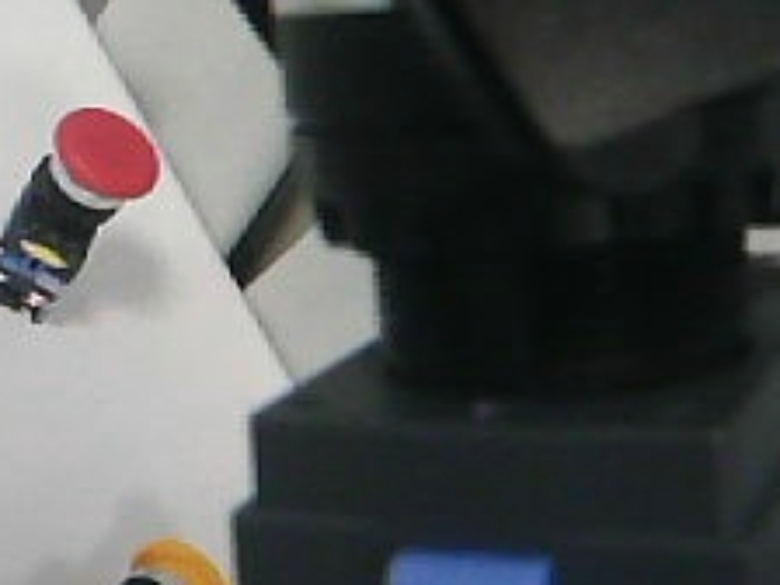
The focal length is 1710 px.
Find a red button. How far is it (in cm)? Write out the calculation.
Pixel: (109, 158)
Endpoints: (54, 136), (160, 171)
Size in the image = √((160 - 54)² + (171 - 136)²) = 112 px
Actual size ≈ 3.8 cm
Distance from the camera = focal length · actual size / size in the image = 1710 · 3.8 / 112 = 58.0 cm
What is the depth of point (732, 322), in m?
0.092
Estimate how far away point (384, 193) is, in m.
0.089
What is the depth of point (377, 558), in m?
0.088
